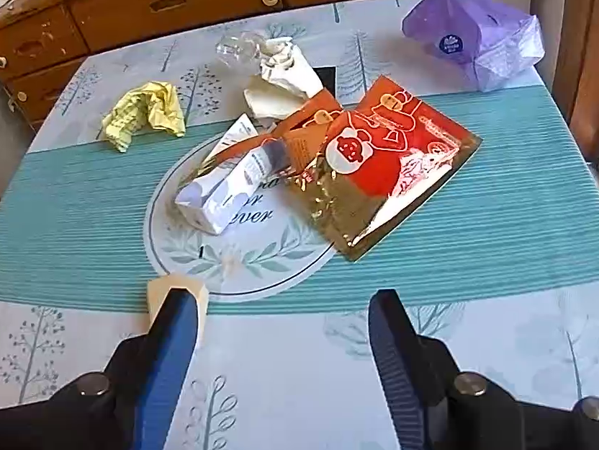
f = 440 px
### The yellow wrapper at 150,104 stays put; if you carried the orange foil snack bag at 386,153 there, would you move it right or left across the image?
Left

### Is the orange foil snack bag at 386,153 broader than 7 centimeters?
Yes

### In comparison with the purple plastic bag at 489,40, is the yellow wrapper positioned left or right in the photo?
Left

### Within the camera frame, is the purple plastic bag at 489,40 situated up or down from the orange foil snack bag at 386,153?
Up

